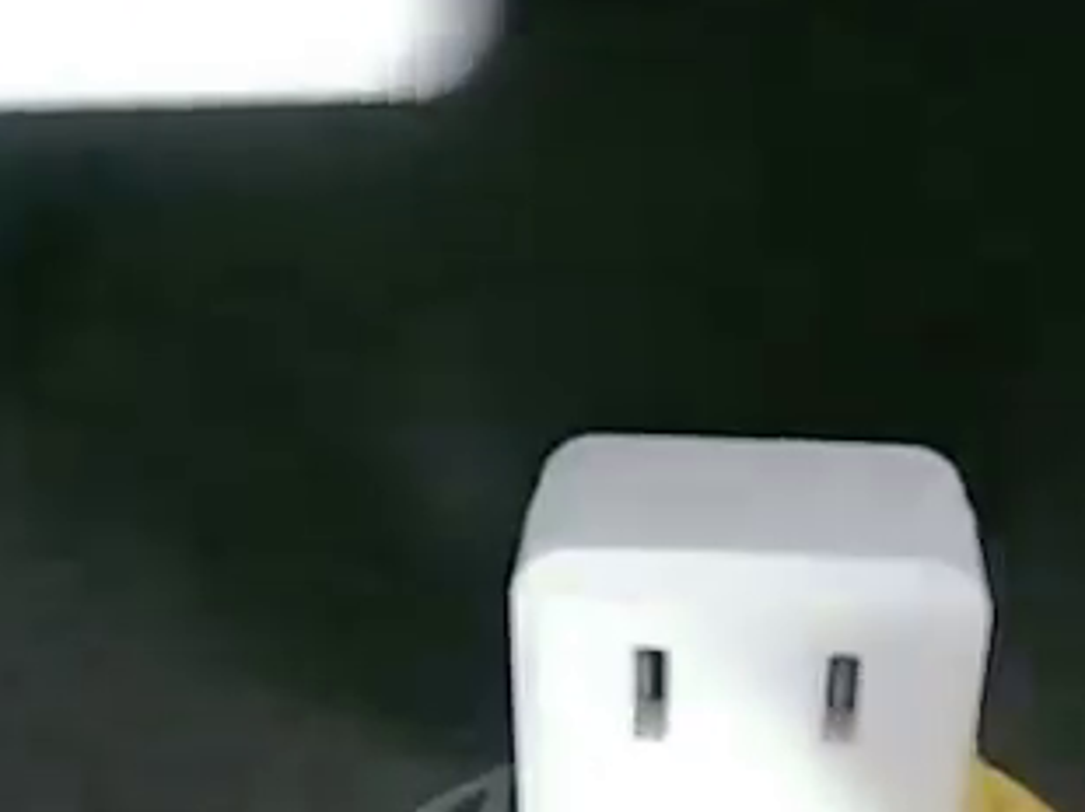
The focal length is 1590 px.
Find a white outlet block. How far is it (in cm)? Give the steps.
Location: (747, 621)
Edges: (519, 784), (964, 784)
Size in pixels = 964 − 519 = 445 px
True size ≈ 3.1 cm
Distance from the camera = focal length × true size / size in pixels = 1590 × 3.1 / 445 = 11.1 cm
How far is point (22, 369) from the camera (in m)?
0.11
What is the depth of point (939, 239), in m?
0.11
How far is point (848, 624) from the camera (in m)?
0.10
